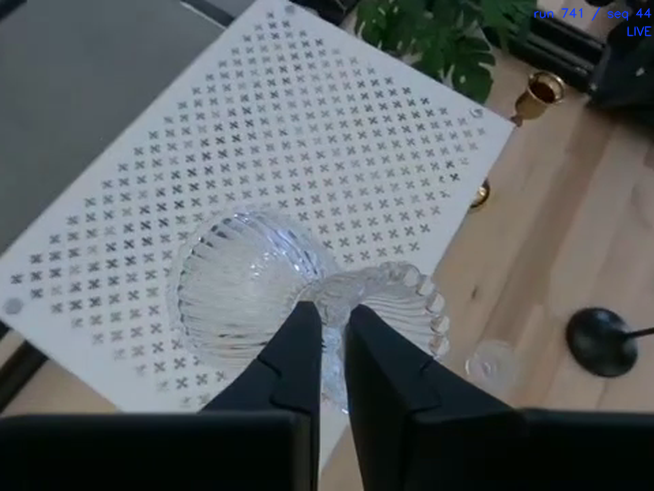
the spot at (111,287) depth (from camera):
26.4 cm.
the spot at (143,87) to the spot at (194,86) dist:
133.4 cm.
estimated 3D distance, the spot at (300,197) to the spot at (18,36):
175.6 cm.
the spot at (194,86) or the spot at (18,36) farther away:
The spot at (18,36).
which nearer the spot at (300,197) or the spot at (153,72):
The spot at (300,197).
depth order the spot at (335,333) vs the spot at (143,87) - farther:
The spot at (143,87).
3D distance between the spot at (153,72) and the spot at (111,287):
147.0 cm.
